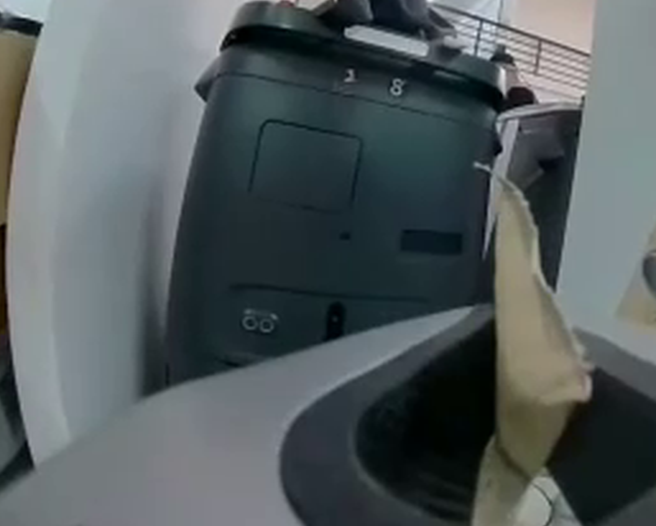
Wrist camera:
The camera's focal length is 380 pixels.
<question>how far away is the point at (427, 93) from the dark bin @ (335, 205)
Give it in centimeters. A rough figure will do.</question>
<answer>That's roughly 23 centimeters.</answer>
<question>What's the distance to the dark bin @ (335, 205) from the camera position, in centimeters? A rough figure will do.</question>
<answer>62 centimeters.</answer>
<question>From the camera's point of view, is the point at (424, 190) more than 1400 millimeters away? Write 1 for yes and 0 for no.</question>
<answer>0</answer>
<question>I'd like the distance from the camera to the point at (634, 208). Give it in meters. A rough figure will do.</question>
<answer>Approximately 0.38 meters.</answer>
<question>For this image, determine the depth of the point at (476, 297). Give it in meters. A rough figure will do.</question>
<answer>It's 0.71 meters away.</answer>
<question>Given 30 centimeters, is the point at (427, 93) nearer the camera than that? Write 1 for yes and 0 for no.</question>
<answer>0</answer>
